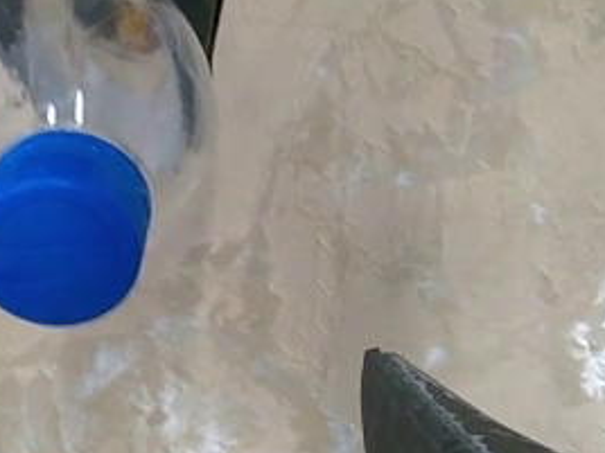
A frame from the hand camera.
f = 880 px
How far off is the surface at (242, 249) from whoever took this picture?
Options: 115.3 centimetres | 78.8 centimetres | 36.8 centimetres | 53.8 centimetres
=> 36.8 centimetres
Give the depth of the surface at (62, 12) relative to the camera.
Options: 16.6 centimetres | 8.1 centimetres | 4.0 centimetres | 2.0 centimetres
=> 16.6 centimetres
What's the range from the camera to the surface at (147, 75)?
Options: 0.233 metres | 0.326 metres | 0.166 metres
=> 0.166 metres
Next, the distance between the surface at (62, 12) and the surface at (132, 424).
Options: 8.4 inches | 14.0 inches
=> 8.4 inches
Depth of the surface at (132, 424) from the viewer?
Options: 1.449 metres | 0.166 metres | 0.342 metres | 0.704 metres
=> 0.342 metres
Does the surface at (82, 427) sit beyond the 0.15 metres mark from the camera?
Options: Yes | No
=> Yes
